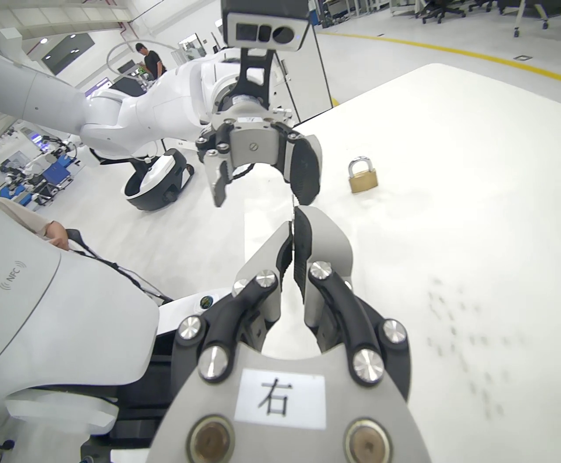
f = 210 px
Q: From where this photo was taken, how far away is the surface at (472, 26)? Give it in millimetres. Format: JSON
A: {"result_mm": 2384}
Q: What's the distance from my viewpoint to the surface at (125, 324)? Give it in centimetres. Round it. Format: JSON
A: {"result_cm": 34}
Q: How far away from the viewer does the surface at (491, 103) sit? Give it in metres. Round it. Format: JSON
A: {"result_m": 0.35}
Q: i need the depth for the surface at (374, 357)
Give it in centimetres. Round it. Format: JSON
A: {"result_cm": 6}
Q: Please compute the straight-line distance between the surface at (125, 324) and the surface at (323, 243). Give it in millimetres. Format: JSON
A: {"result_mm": 416}
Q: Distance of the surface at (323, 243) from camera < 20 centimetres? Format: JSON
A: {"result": true}
